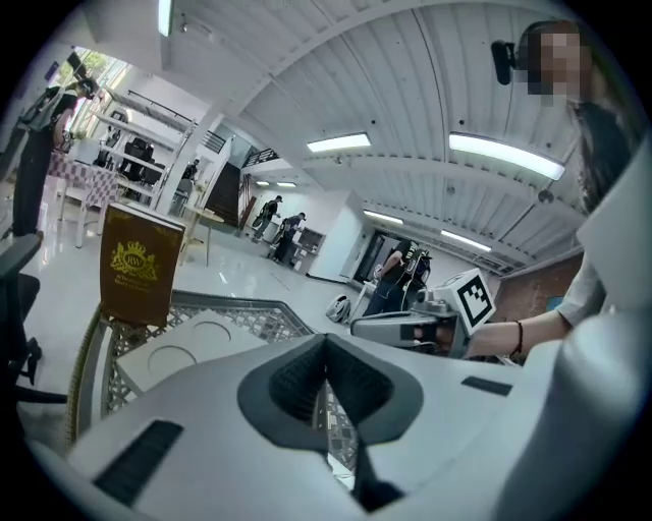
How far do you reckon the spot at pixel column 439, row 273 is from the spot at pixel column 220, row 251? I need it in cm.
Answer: 584.3
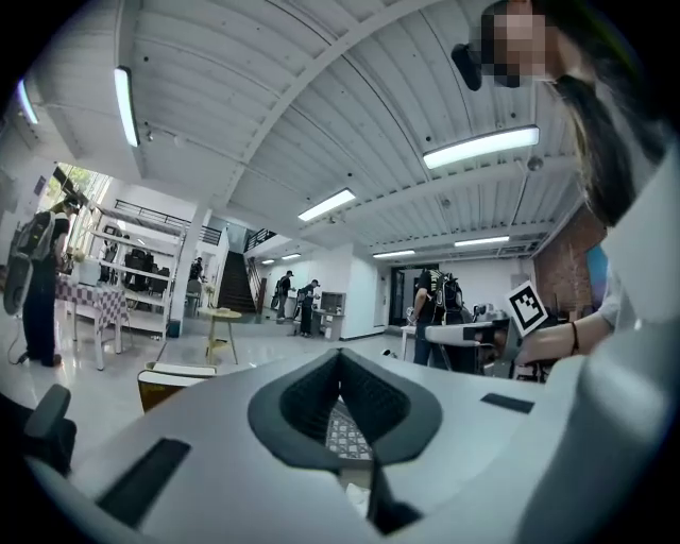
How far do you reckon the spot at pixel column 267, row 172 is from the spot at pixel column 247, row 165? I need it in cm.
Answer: 39.5
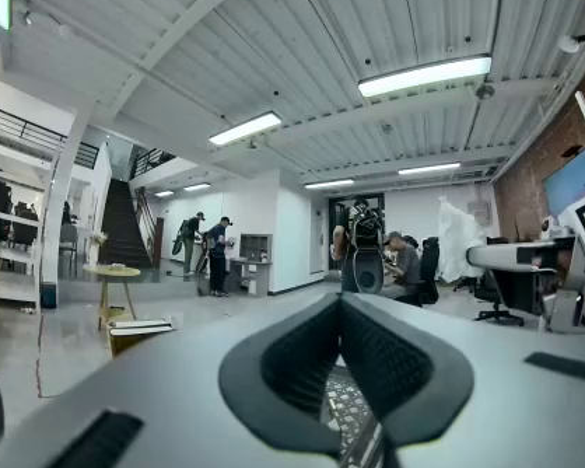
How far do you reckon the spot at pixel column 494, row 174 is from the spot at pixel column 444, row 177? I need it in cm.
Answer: 131.0
